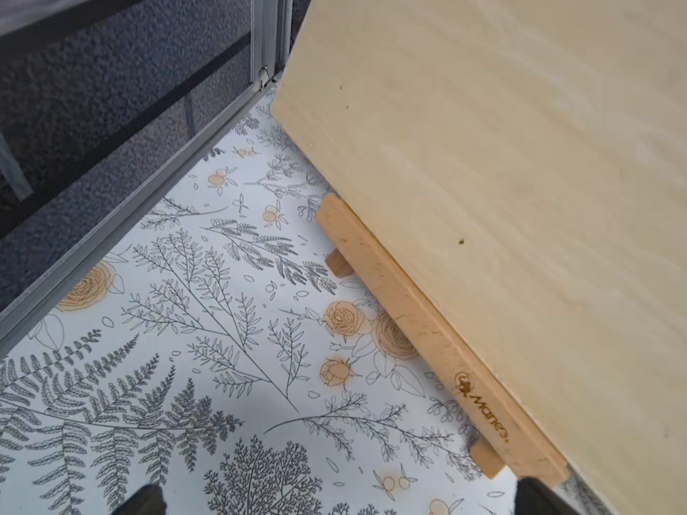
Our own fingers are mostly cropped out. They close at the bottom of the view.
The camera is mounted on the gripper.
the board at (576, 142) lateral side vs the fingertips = right
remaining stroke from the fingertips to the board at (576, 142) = 10 centimetres
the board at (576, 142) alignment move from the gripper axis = right: 10 centimetres and up: 7 centimetres
